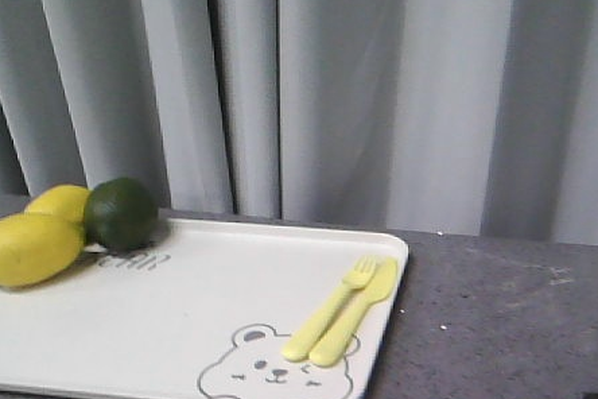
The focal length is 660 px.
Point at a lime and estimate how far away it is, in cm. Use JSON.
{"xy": [121, 206], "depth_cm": 63.3}
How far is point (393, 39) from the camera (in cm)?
66.1
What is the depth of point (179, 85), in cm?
67.1
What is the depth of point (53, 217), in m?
0.606
